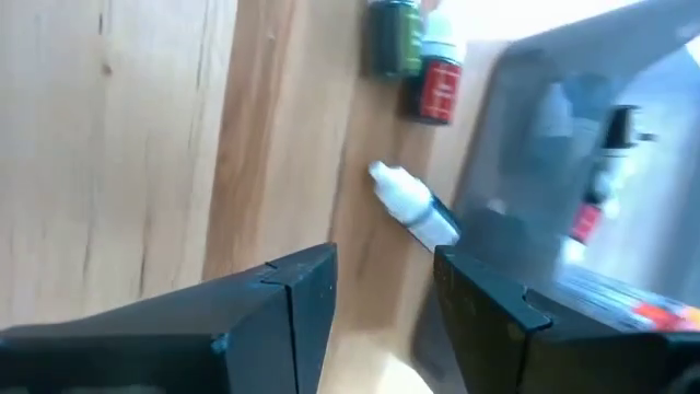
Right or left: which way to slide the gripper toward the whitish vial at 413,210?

right

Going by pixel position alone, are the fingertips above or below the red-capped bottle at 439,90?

below

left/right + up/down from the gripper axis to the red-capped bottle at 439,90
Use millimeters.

right by 20 and up by 47

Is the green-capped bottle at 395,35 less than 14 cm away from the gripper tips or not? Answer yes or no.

yes

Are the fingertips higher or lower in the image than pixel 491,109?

lower

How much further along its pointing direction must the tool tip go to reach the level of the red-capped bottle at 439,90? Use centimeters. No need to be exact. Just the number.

4

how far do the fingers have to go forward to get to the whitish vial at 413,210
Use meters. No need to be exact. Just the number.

0.03

